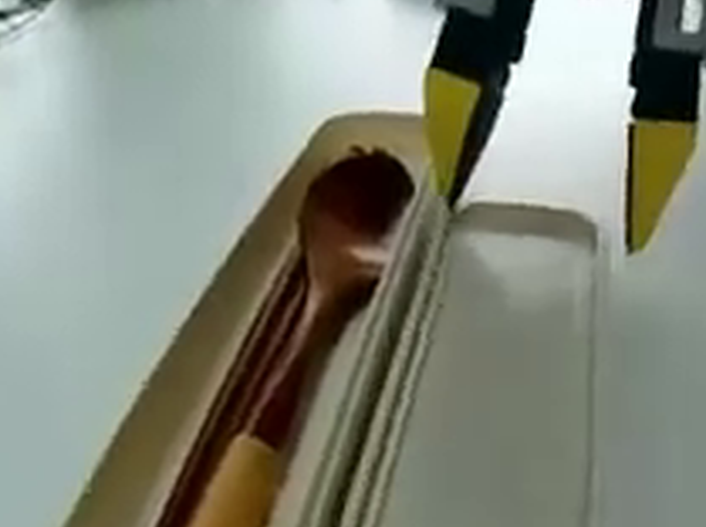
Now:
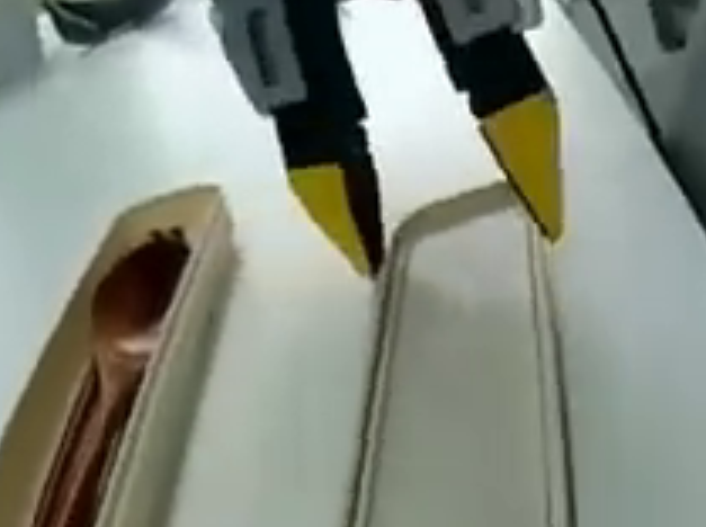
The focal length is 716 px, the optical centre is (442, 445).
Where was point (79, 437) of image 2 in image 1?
[274, 330]
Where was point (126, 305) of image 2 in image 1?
[341, 213]
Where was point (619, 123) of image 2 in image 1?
out of view
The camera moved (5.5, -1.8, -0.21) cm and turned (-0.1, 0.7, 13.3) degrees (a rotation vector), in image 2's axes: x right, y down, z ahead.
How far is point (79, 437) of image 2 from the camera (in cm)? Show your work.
Match in image 1: (274, 330)
Lens distortion: too large to triangulate
Estimated depth ~ 20.1 cm
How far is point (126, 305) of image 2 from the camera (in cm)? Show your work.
Match in image 1: (341, 213)
Lens distortion: too large to triangulate
Estimated depth ~ 22.9 cm
